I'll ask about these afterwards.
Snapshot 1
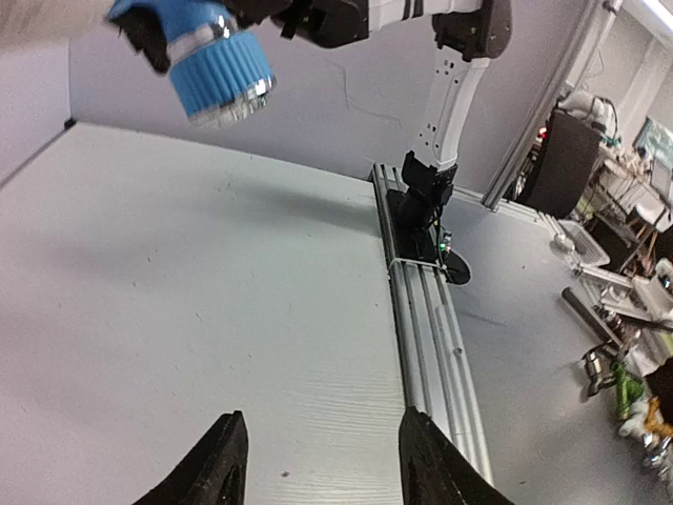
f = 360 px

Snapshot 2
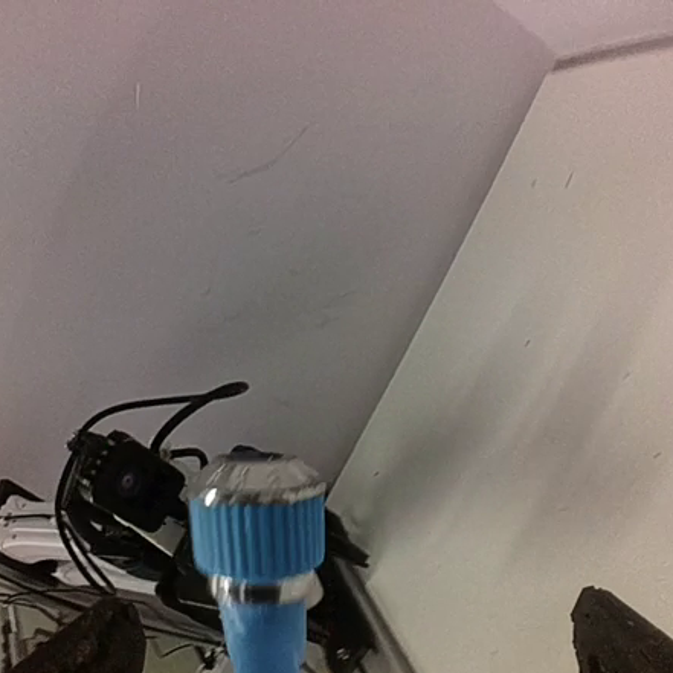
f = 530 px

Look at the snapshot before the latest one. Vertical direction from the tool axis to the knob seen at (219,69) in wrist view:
Up.
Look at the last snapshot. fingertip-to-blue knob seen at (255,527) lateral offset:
Left 2.6 centimeters.
